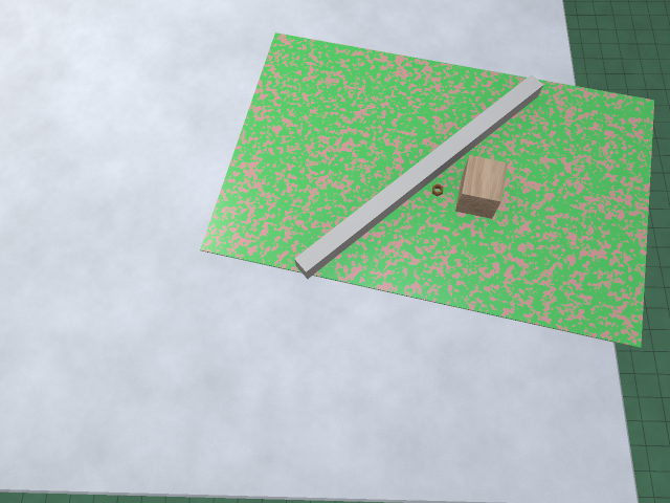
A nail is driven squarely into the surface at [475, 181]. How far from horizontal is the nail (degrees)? About 90°
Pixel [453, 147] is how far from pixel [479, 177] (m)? About 0.047 metres
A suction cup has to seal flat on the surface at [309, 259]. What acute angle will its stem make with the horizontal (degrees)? About 89°
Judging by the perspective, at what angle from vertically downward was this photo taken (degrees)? About 22°
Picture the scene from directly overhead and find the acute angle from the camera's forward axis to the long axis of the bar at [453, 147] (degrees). About 53°
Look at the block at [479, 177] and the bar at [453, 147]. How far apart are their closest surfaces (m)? About 0.014 metres
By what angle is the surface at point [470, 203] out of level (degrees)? About 90°
